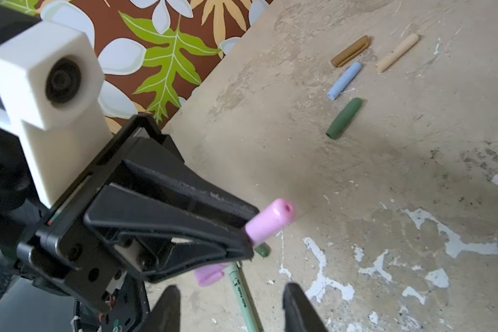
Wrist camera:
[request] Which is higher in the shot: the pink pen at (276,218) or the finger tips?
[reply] In the shot, the pink pen at (276,218) appears higher than the finger tips.
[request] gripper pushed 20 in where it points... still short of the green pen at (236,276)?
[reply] nope
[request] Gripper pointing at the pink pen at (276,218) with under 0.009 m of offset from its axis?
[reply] nope
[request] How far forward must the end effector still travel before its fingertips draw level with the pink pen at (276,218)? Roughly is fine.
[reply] About 1 in, forward only.
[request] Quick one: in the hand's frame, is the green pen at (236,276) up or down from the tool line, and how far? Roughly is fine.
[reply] Move the gripper 8 in down.
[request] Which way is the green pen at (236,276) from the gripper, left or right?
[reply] For the green pen at (236,276), it's right.
